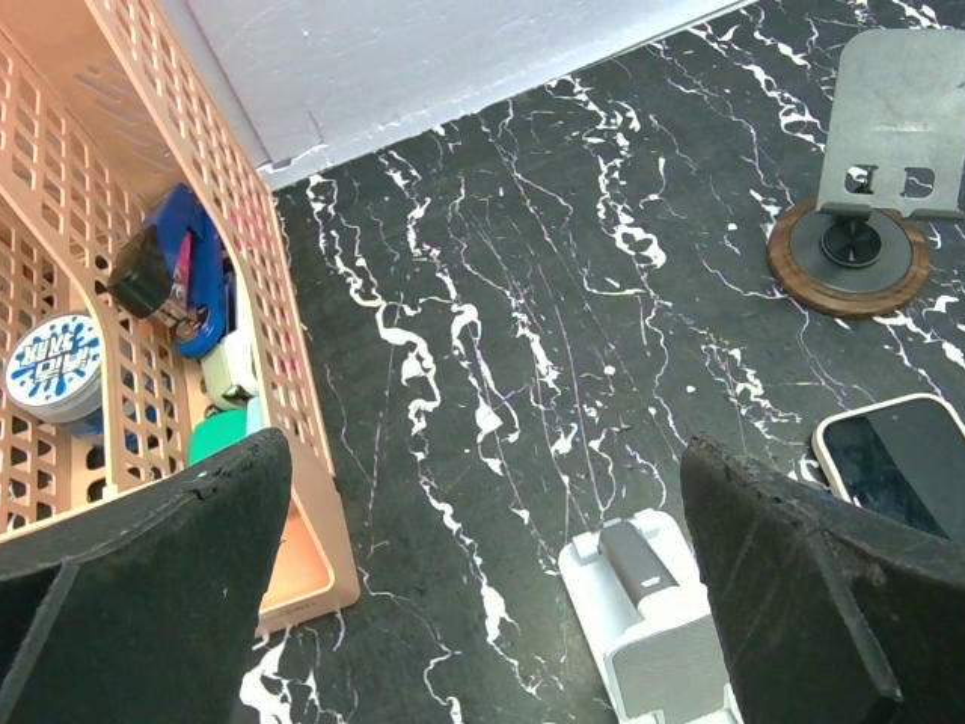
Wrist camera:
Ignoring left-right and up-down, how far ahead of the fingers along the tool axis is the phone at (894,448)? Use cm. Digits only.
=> 10.5
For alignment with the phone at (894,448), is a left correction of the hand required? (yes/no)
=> no
